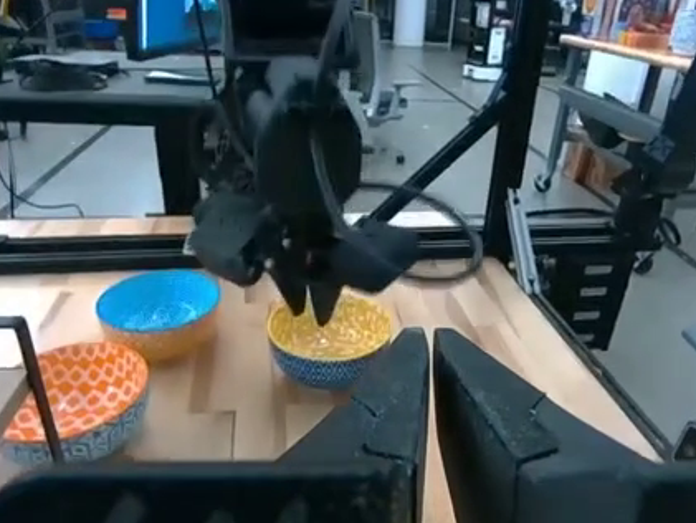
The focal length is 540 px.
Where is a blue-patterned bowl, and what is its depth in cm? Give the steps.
Location: (157, 307)
Edge pixels: (98, 316), (214, 316)
Size in the image = 214 - 98 = 116 px
Physical size ~ 11.5 cm
Distance from the camera = focal length * physical size / size in the image = 540 * 11.5 / 116 = 53.5 cm
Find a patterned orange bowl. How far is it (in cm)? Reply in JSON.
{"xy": [96, 373], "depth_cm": 48.4}
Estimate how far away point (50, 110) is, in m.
1.05
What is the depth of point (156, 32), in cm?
93.1
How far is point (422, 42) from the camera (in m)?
5.54
